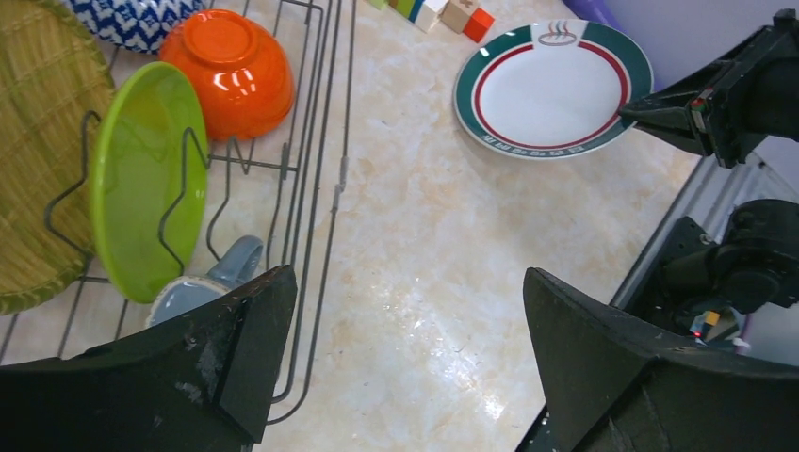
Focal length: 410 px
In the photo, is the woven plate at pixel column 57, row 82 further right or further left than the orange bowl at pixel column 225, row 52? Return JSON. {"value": "left"}
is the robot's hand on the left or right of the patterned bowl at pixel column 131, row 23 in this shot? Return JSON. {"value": "right"}
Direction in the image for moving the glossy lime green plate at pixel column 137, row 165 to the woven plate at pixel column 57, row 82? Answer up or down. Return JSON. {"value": "up"}
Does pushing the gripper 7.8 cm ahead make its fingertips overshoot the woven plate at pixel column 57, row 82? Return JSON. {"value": false}
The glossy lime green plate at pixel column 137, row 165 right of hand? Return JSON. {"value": false}
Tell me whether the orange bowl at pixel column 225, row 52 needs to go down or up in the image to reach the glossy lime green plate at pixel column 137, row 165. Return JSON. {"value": "down"}
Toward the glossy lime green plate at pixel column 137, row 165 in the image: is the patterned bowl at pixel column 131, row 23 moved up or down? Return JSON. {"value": "down"}
